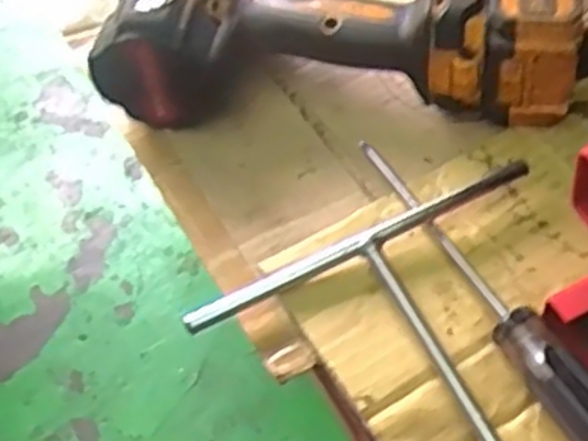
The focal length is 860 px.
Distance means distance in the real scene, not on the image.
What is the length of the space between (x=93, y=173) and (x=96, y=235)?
17.9cm

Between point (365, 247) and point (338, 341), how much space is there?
0.05m

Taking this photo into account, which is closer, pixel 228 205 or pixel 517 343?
pixel 517 343

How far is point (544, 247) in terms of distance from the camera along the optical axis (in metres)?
0.45

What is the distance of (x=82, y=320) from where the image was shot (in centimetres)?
135.5

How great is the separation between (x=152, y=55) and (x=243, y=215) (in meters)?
0.10

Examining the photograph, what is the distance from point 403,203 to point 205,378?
80.9 cm

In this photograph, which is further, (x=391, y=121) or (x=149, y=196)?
(x=149, y=196)

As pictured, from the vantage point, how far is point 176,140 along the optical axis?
52.2 centimetres

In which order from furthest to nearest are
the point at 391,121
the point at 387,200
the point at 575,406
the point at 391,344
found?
the point at 391,121, the point at 387,200, the point at 391,344, the point at 575,406

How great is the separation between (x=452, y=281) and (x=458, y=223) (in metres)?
0.04

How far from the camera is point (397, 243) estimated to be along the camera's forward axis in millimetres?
451

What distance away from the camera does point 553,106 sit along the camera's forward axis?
1.569ft

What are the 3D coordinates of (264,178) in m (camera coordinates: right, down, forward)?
(-0.017, -0.024, 0.496)

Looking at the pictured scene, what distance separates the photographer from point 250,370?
121.4cm

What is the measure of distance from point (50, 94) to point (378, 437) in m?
1.41

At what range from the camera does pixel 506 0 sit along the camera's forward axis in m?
0.45

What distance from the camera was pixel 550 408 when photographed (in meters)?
0.40

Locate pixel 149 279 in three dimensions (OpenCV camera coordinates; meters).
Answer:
(-0.224, 0.092, 1.362)

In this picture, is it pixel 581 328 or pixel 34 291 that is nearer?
pixel 581 328

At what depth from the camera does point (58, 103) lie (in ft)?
5.44

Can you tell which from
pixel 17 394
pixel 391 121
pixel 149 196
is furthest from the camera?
pixel 149 196

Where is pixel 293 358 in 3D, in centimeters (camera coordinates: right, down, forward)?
(0.0, 6.8, 42.7)
